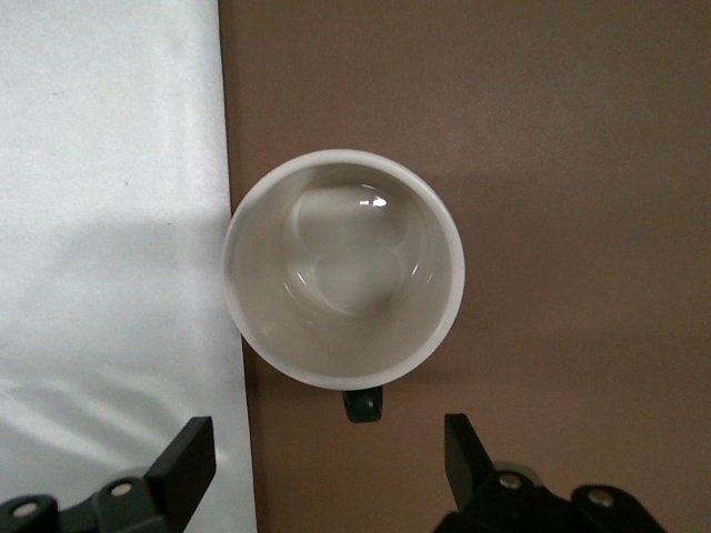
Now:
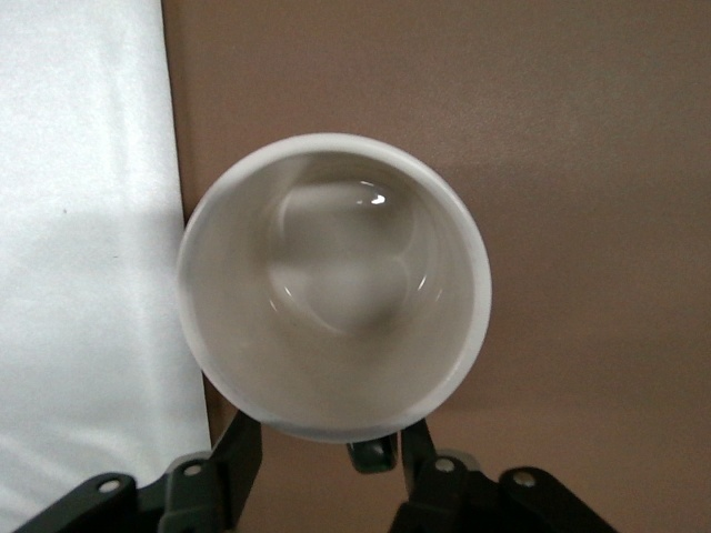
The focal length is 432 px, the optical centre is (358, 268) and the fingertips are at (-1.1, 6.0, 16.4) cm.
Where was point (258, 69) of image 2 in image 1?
[297, 65]
